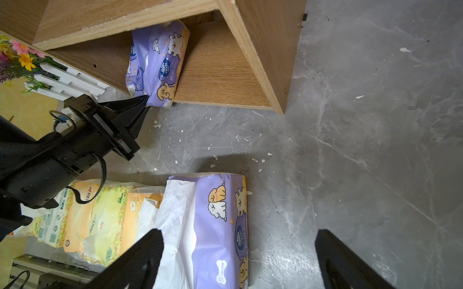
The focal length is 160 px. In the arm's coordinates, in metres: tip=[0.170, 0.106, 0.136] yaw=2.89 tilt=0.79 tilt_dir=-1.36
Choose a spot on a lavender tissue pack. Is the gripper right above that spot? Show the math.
Lavender tissue pack: pixel (156, 63)
Where the gripper would land: (279, 209)
Offset right in the picture ~ -0.181 m
Offset up in the picture ~ 0.213 m
Picture right, in the arm's axes = (cos(yaw), sin(yaw)) = (cos(2.89), sin(2.89)) = (-0.969, 0.249)
Picture up, in the arm's axes = (-sin(yaw), cos(yaw)) = (-0.249, -0.969)
Move = offset right * picture right + offset up * picture up = -0.181 * (-0.969, 0.249) + 0.213 * (-0.249, -0.969) = (0.122, -0.251) m
New position = tip + move = (0.170, 0.106) + (0.122, -0.251) = (0.292, -0.145) m
Length of the move = sqrt(0.122**2 + (-0.251)**2) = 0.279 m
Lined up (within 0.02 m)? 0.279 >= 0.02, so no
